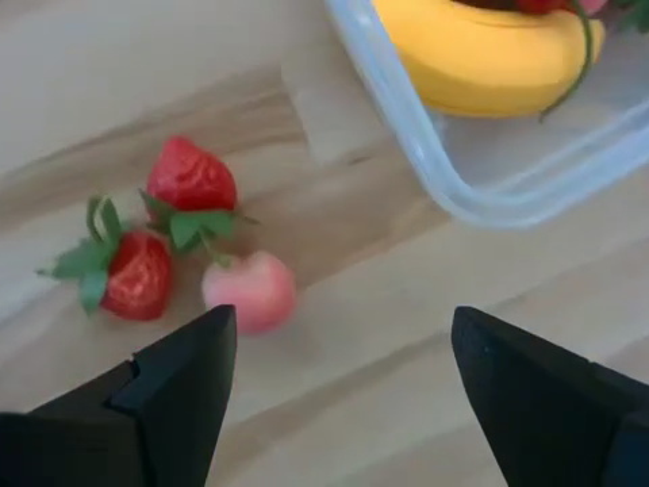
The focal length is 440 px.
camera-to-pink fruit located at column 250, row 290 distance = 156 millimetres.
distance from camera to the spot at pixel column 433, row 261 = 195 millimetres.
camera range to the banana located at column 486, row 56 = 159 millimetres.
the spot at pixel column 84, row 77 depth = 157 millimetres.
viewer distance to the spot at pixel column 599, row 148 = 201 millimetres.
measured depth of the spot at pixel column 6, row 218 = 161 millimetres.
